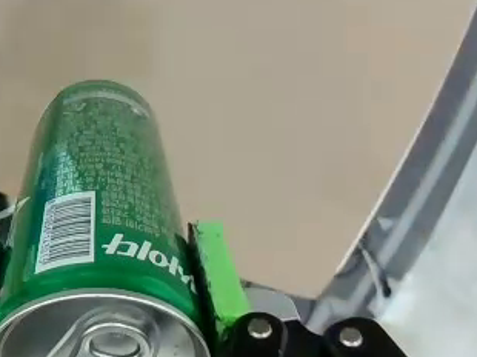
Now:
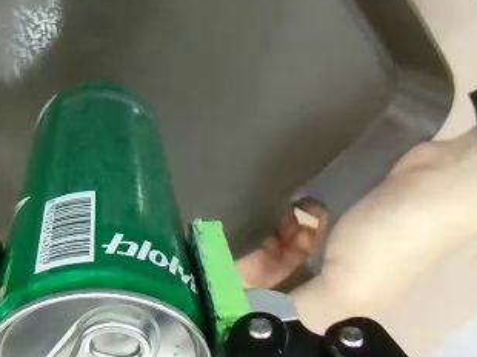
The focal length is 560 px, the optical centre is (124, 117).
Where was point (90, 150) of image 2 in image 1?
moved
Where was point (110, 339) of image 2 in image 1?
moved
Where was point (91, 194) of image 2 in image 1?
moved
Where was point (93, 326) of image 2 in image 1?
moved
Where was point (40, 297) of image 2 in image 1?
moved
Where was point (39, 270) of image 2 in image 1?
on the gripper
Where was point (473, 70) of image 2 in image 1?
out of view
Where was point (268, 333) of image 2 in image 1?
on the gripper
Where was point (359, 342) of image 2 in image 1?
on the gripper
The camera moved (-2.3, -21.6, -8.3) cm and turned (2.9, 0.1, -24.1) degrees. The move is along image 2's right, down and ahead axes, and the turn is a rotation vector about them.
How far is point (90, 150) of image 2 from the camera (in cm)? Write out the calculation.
Same point in image 1: it moved, so can't triangulate
Estimated depth ≈ 16.4 cm
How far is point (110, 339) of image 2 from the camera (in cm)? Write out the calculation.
Same point in image 1: it moved, so can't triangulate
Estimated depth ≈ 11.0 cm
